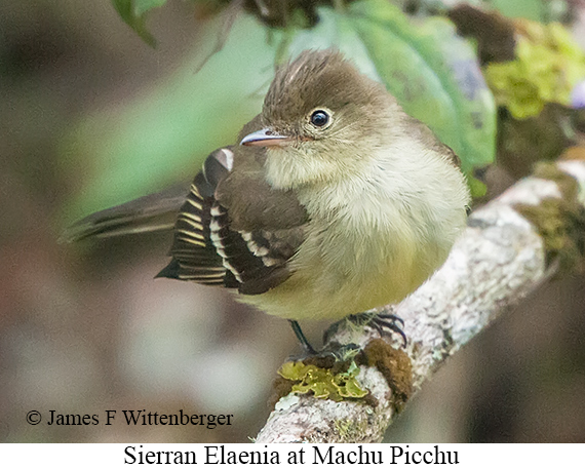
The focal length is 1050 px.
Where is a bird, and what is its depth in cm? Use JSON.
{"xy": [312, 200], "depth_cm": 25.9}
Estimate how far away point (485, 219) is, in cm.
32.2
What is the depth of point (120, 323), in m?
0.300
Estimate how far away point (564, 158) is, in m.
0.348
